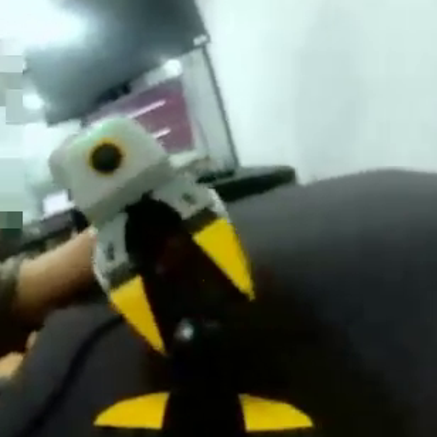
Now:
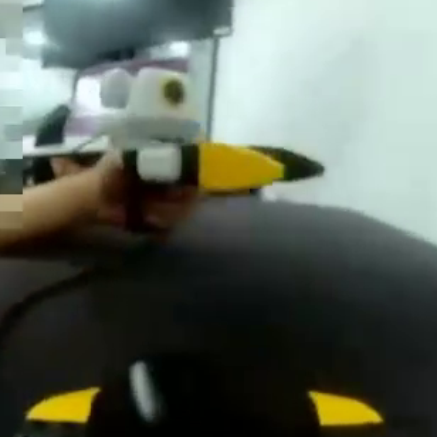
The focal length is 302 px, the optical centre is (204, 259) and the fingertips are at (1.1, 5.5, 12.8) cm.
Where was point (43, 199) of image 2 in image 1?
[73, 253]
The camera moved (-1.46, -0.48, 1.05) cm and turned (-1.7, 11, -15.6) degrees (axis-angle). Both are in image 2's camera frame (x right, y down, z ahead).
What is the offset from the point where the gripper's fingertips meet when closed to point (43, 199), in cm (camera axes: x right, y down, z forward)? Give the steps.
Same point in image 1: (73, 253)
Lens distortion: too large to triangulate
Depth by eye ~ 28.2 cm
Right of the camera ~ -17.0 cm
Down from the camera ~ -6.4 cm
Offset = (right, down, depth) - fingertips = (-17.0, -6.4, 28.2) - (1.1, 5.5, 12.8) = (-18.1, -11.9, 15.4) cm
Is that point where the fingertips would close? no
